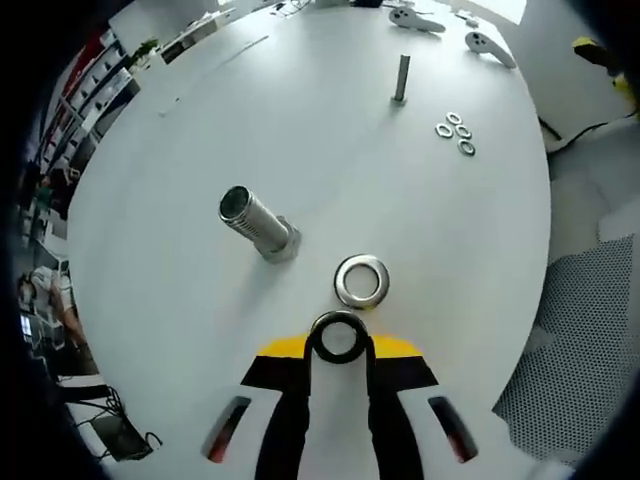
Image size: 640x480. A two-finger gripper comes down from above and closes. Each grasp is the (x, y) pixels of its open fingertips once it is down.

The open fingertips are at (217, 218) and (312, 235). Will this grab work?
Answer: Yes

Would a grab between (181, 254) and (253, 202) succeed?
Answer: No

